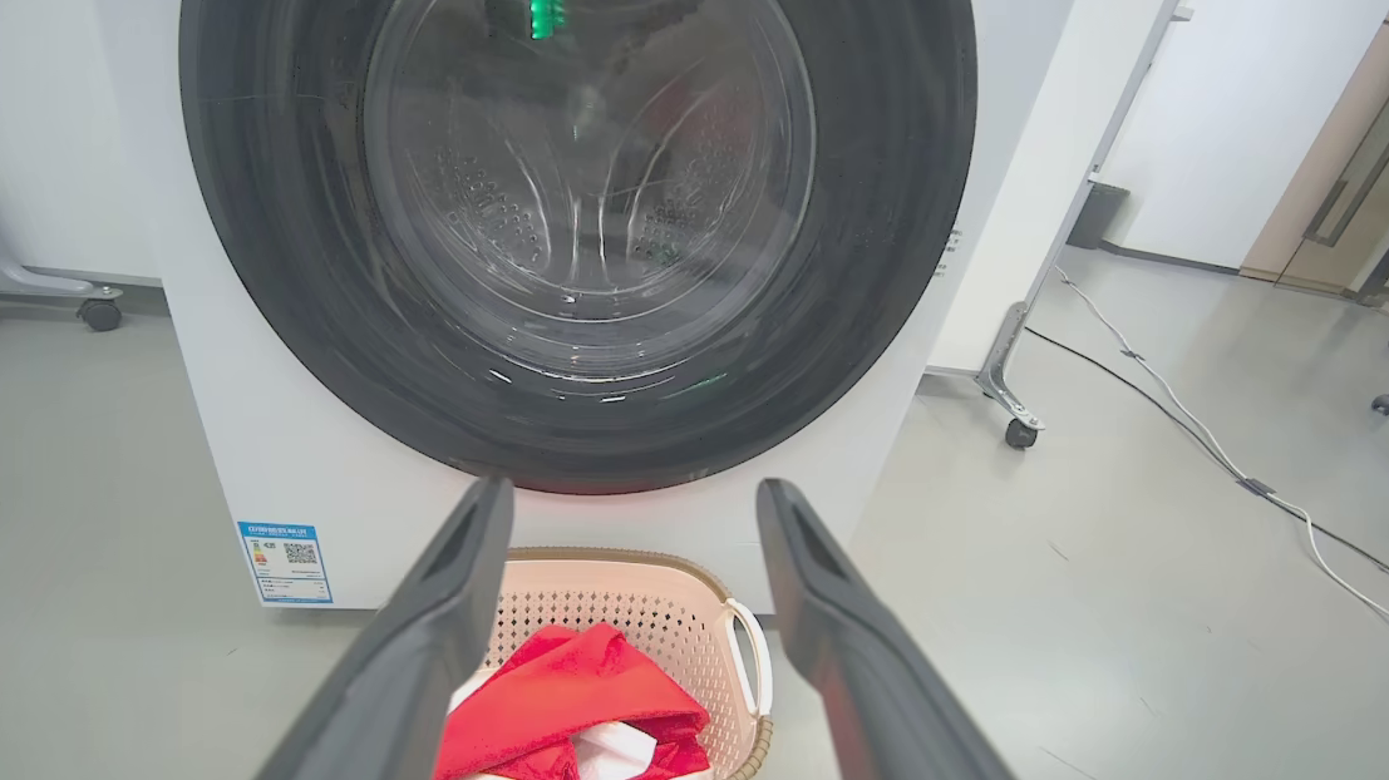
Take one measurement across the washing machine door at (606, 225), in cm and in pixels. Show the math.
Actual span ≈ 46.7 cm
Endpoints: (212, 225), (951, 225)
Span in the image = 951 − 212 = 739 px
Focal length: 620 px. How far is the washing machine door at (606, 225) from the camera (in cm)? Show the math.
Distance from the camera = focal length × actual span ÷ span in the image = 620 × 46.7 ÷ 739 = 39.2 cm
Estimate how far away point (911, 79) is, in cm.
35.5
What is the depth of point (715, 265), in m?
0.45
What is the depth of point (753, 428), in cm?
46.5
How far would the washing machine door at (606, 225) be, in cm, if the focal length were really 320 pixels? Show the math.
Distance from the camera = focal length × actual span ÷ span in the image = 320 × 46.7 ÷ 739 = 20.2 cm
